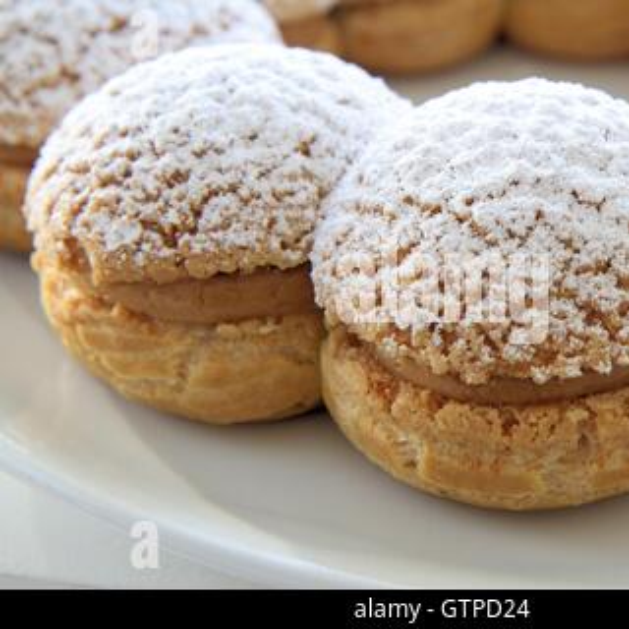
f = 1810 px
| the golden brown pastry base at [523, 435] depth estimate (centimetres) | 22.7 |
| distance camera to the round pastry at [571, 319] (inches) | 8.8 |
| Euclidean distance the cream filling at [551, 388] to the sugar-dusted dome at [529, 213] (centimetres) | 2.2 |
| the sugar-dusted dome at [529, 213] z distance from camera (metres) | 0.229 |
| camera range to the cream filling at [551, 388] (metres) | 0.227 |
